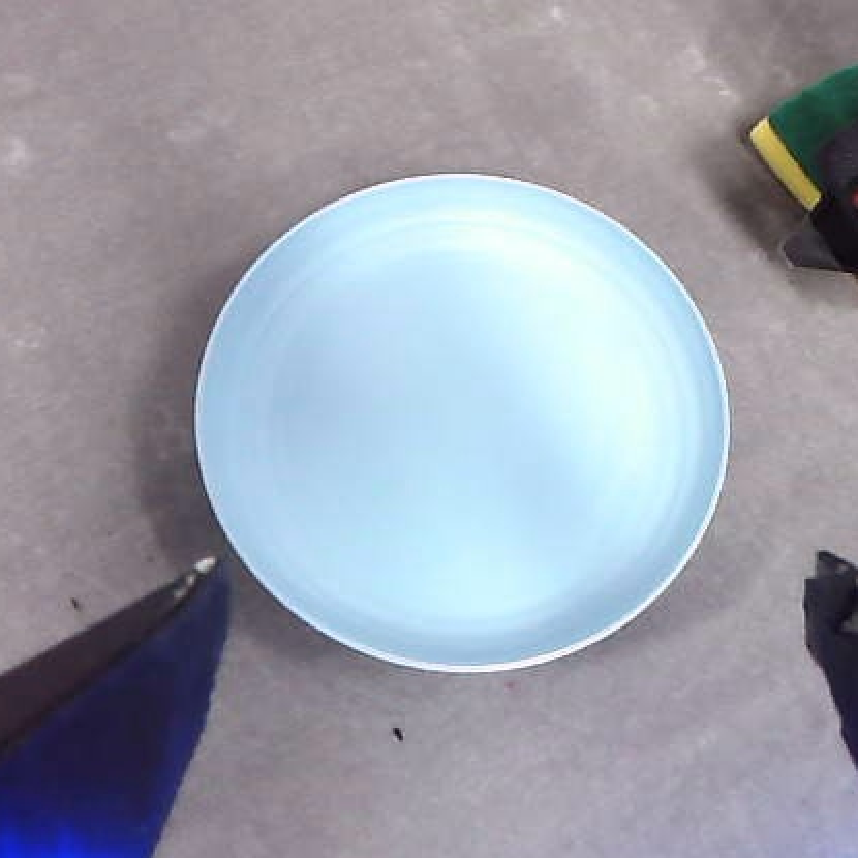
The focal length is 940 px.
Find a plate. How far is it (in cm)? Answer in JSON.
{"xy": [466, 408], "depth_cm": 37.6}
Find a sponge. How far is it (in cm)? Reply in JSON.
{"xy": [790, 137], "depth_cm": 41.7}
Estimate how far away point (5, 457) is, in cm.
35.5
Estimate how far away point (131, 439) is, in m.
0.362
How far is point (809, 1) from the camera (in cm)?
48.5
